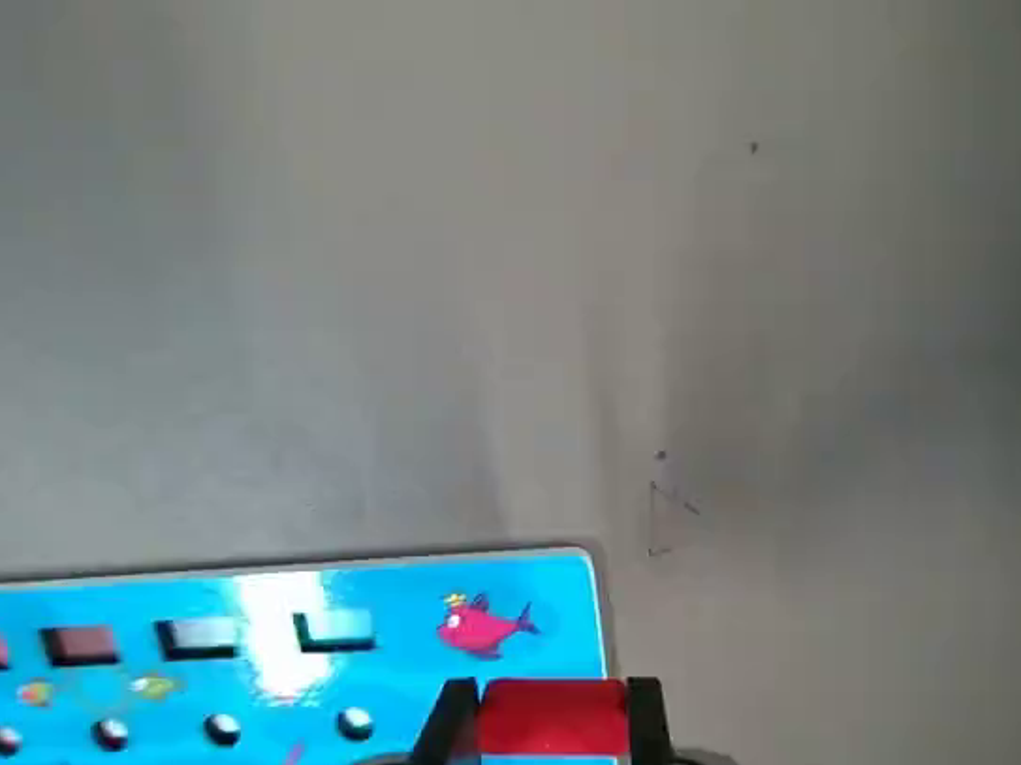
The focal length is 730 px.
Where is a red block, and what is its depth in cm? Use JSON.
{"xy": [525, 715], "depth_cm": 15.0}
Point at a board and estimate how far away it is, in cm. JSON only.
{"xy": [153, 694], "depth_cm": 23.7}
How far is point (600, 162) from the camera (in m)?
0.186
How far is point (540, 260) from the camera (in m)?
0.194
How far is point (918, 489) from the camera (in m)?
0.203
